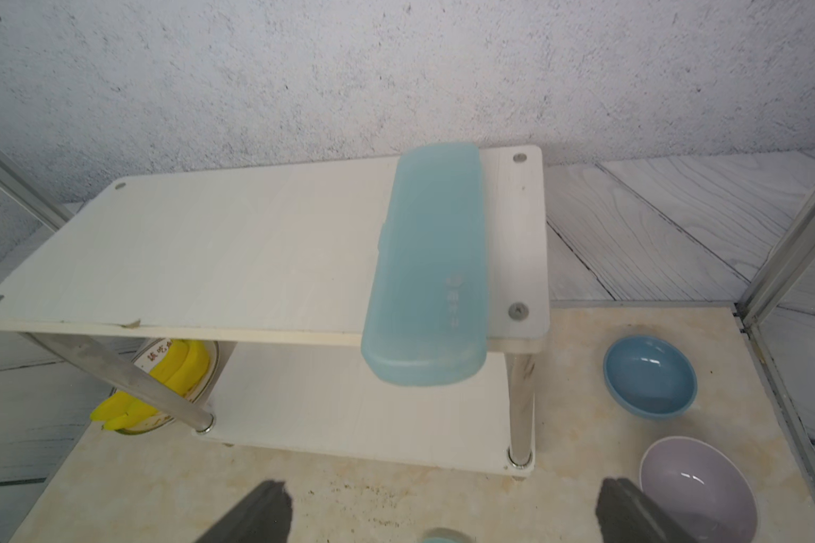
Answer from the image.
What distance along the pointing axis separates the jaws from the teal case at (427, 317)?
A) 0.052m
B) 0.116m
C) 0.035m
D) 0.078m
B) 0.116m
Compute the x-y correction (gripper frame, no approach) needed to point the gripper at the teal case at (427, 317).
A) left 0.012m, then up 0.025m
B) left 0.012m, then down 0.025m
B) left 0.012m, then down 0.025m
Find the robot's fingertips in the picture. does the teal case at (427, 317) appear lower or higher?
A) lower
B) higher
B) higher
